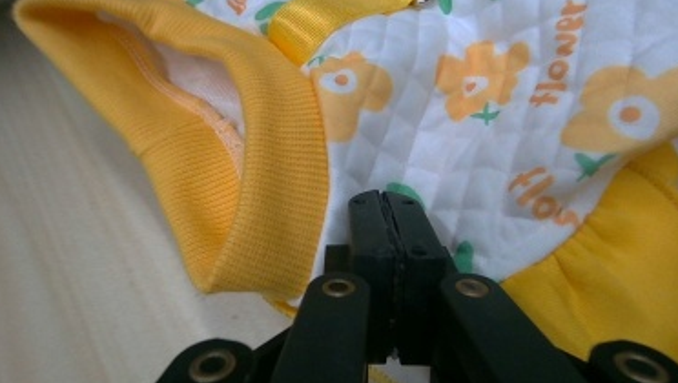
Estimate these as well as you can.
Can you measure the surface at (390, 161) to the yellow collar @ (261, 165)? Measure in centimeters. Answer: 3.9
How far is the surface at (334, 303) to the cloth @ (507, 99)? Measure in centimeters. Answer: 8.1
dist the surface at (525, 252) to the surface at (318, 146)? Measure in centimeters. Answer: 5.9
